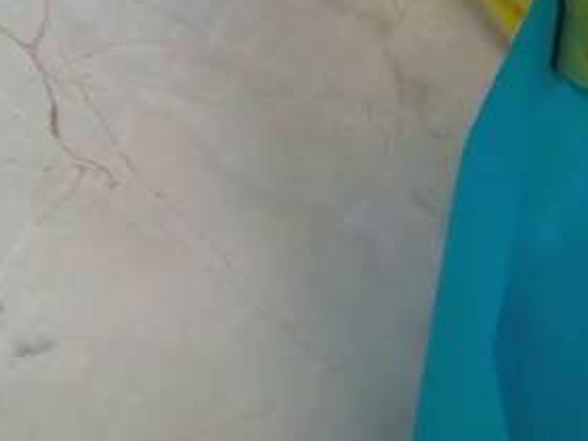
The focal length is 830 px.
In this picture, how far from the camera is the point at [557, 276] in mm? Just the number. 111
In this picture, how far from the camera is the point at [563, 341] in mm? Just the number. 110
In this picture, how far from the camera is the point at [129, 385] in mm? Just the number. 103
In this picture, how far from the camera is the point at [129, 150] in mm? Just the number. 110
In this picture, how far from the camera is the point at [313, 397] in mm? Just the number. 107
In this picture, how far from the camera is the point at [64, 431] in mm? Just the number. 101
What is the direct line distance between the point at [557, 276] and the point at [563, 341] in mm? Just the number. 9
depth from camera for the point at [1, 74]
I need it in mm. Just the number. 109
